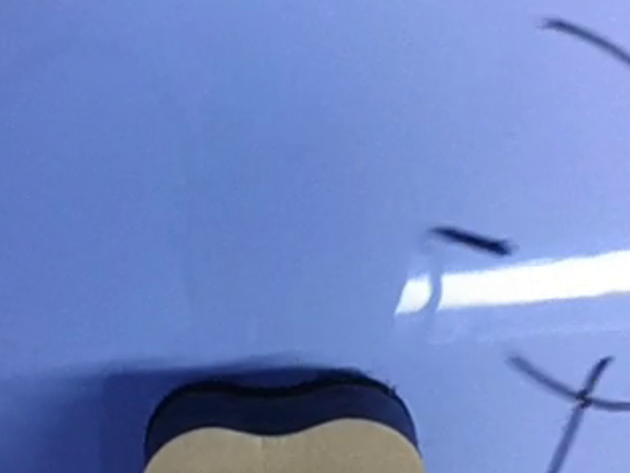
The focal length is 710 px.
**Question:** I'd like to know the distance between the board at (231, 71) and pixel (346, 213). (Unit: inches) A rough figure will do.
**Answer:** 1 inch

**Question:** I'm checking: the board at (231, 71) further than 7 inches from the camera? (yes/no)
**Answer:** no

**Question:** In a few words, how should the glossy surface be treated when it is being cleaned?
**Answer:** Wipe gently, without scratching it.

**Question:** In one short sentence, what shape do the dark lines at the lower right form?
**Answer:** The lines cross each other in a rough X shape.

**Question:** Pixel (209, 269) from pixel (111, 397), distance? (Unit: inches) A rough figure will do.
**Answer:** 1 inch

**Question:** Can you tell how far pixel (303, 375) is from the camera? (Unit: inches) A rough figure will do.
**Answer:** 4 inches

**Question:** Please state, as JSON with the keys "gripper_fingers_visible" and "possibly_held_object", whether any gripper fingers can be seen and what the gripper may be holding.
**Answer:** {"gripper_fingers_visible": false, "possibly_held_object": "tan and dark blue eraser-like block"}

